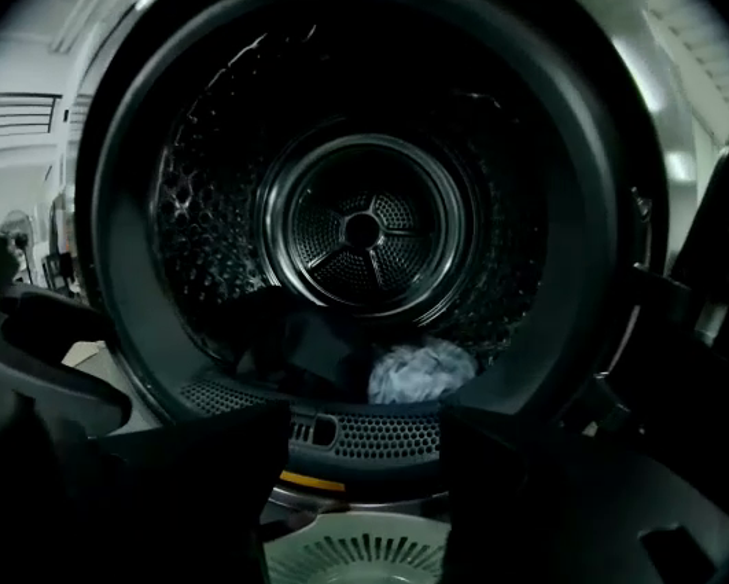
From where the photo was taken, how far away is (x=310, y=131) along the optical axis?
0.430 metres

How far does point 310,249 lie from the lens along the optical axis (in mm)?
569

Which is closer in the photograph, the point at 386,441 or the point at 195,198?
the point at 386,441

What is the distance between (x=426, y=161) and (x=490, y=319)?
0.387 meters

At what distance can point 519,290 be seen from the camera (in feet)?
0.904

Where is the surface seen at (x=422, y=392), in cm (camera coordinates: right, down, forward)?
(6.6, 11.4, 21.6)

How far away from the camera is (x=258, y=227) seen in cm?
51.4

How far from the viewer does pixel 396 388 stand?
0.228 m

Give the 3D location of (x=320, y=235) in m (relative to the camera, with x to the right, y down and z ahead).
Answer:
(-0.119, -0.155, 0.553)

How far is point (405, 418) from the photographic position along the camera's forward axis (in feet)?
0.572

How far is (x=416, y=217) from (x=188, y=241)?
50.7 centimetres

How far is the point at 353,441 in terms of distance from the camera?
6.46 inches

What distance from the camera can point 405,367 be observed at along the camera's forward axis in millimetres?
239

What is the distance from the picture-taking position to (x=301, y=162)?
475 millimetres

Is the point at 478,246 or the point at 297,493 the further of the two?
the point at 478,246

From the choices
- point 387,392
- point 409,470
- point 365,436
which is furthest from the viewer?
point 387,392

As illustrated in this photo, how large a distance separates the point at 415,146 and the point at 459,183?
0.136 meters

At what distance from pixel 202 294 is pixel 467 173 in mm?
619

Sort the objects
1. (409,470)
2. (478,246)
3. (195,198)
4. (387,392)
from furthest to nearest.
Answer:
1. (478,246)
2. (195,198)
3. (387,392)
4. (409,470)

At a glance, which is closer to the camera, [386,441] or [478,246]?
[386,441]

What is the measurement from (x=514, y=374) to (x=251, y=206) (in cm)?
60.2

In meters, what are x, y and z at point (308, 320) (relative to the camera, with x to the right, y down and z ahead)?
(-0.073, 0.037, 0.260)

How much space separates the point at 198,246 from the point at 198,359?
0.241m
